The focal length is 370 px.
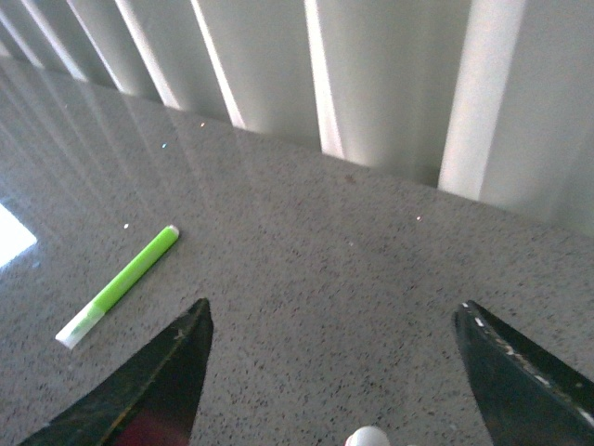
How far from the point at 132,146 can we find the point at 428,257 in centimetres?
40.6

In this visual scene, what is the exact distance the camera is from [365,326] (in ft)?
0.883

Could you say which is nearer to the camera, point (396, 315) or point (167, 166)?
point (396, 315)

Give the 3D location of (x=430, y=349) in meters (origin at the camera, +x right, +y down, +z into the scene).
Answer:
(0.090, 0.083, 0.249)

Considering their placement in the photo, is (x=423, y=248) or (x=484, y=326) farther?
(x=423, y=248)

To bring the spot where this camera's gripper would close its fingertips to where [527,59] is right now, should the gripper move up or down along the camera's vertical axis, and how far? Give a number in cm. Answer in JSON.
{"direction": "up", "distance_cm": 12.8}

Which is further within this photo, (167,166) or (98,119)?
(98,119)

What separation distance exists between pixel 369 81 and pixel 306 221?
0.140 metres

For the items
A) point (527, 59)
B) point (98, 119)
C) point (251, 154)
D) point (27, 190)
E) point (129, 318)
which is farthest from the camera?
point (98, 119)

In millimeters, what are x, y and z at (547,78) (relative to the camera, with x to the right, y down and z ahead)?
(164, -98, 240)

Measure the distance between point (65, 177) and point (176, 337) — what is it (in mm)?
486

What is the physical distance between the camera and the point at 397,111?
0.364 metres

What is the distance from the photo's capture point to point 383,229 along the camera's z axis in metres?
0.330

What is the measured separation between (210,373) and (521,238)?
26.5 centimetres

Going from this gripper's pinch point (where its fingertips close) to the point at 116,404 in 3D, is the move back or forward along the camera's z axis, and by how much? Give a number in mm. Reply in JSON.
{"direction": "back", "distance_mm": 36}

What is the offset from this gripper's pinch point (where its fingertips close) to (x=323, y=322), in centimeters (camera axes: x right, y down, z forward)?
(1.1, 4.9, 17.6)

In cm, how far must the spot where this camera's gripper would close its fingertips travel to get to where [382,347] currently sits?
17.5

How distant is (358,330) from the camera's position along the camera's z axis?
0.878 feet

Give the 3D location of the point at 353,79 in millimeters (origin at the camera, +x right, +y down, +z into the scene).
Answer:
(49, -132, 329)

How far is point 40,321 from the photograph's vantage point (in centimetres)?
32.1

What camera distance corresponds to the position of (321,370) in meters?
0.253

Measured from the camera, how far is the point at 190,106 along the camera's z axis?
53.6 centimetres

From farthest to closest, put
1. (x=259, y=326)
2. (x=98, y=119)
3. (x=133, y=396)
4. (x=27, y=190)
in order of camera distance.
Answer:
(x=98, y=119), (x=27, y=190), (x=259, y=326), (x=133, y=396)

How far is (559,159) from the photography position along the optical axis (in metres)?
0.294

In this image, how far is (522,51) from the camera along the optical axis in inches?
8.88

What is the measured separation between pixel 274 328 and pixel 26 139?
1.785 feet

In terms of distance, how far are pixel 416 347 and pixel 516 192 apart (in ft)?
0.563
